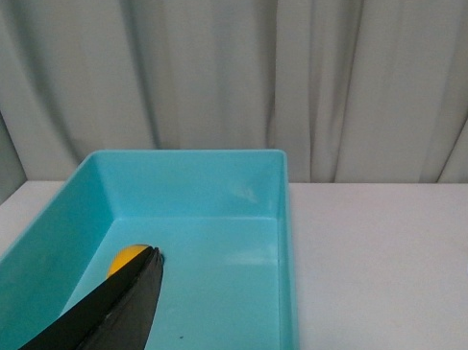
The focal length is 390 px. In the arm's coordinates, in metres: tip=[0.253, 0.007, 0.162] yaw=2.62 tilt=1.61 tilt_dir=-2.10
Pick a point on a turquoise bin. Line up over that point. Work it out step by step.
Turquoise bin: pixel (232, 338)
Spot straight below the gripper: below the picture
Offset right in the picture: about -0.044 m
Offset up in the picture: about 0.161 m
Picture right, in the arm's axes = (cos(yaw), sin(yaw)) = (cos(2.62), sin(2.62)) = (-0.867, 0.498)
Picture up, in the arm's axes = (-sin(yaw), cos(yaw)) = (-0.498, -0.867)
Move = offset right * picture right + offset up * picture up = -0.044 * (-0.867, 0.498) + 0.161 * (-0.498, -0.867) = (-0.042, -0.161) m
New position = tip + move = (0.253, 0.007) + (-0.042, -0.161) = (0.211, -0.154) m
Distance to move = sqrt((-0.042)^2 + (-0.161)^2) = 0.166 m
Already lined up (within 0.02 m)? 0.166 >= 0.02, so no
